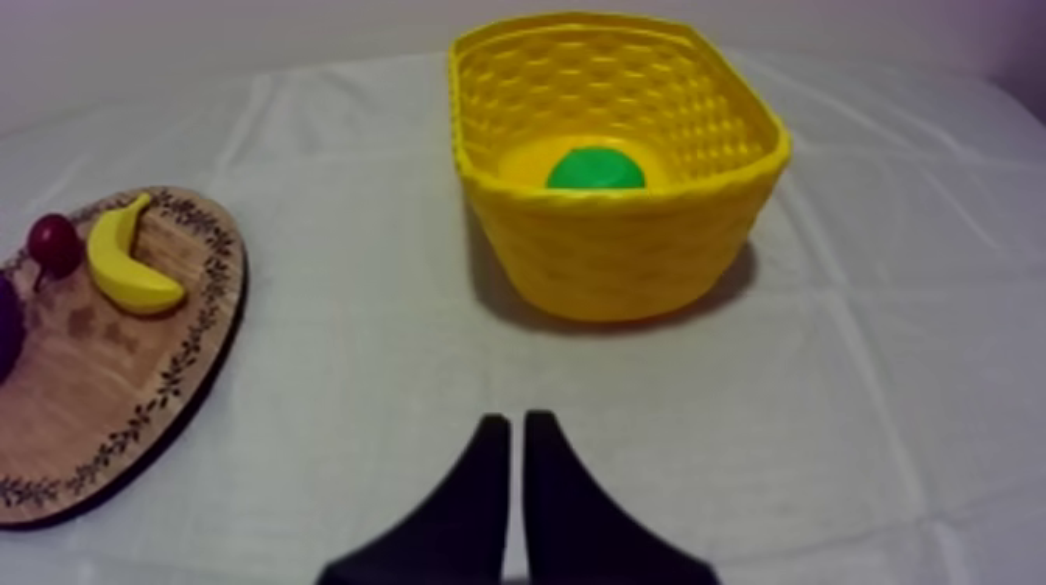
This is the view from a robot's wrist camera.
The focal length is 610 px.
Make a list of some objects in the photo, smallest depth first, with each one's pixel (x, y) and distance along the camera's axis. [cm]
1. round wooden board: [95, 391]; 30.2 cm
2. yellow toy banana: [131, 285]; 32.5 cm
3. red toy cherry: [53, 241]; 35.6 cm
4. yellow woven basket: [526, 91]; 43.0 cm

